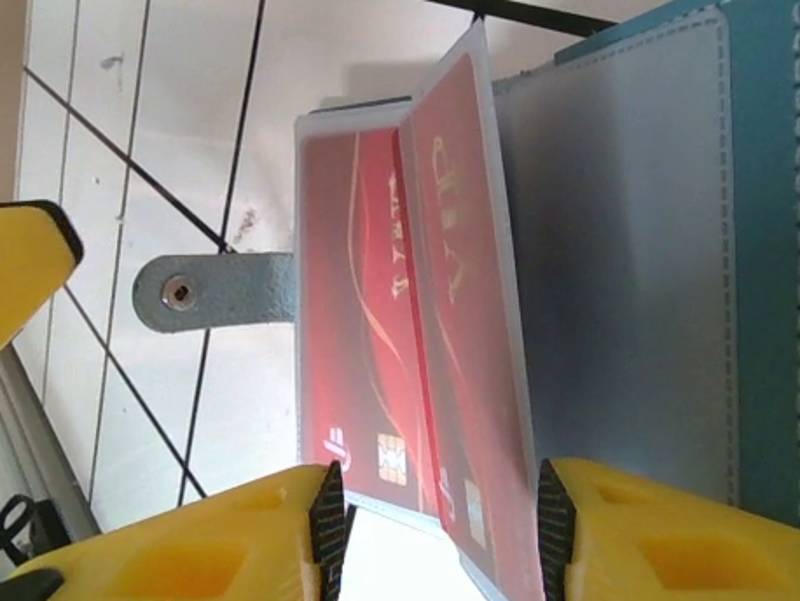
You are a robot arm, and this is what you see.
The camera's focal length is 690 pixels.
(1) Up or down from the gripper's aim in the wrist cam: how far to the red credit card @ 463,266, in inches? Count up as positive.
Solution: +0.8
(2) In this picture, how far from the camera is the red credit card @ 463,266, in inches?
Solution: 4.3
